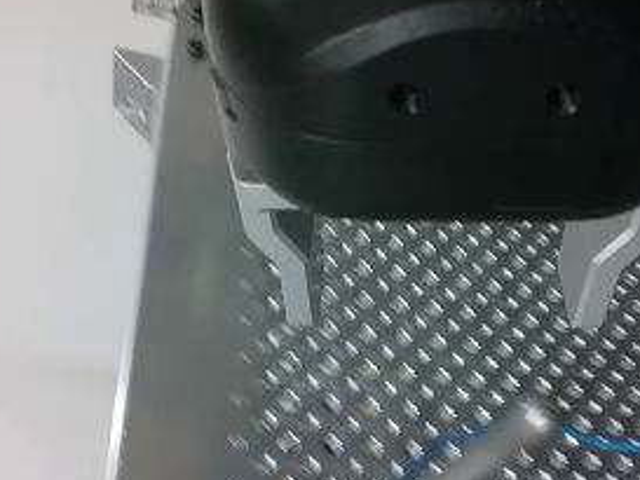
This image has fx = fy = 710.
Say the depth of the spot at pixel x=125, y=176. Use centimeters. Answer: 41.7
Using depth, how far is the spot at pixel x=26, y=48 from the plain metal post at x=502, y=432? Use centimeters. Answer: 35.5
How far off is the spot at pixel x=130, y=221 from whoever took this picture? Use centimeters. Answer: 39.6
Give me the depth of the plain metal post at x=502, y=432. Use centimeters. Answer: 35.6
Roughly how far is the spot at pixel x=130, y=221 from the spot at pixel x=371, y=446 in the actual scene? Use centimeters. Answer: 17.6
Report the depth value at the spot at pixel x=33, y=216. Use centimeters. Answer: 38.7
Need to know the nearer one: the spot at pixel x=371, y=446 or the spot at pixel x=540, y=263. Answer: spot at pixel x=371, y=446
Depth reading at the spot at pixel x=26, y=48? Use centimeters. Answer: 45.3
